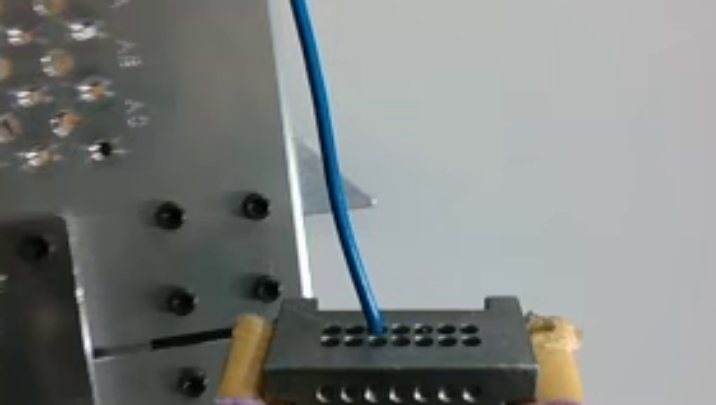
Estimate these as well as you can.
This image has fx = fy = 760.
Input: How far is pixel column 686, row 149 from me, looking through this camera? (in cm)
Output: roughly 30.6 cm
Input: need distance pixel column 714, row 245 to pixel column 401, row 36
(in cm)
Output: roughly 15.5 cm
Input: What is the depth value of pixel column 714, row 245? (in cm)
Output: roughly 31.0 cm
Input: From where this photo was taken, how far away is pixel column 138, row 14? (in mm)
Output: roughly 270 mm
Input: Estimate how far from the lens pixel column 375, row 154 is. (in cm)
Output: roughly 28.7 cm
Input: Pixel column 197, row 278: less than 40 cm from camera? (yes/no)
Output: yes
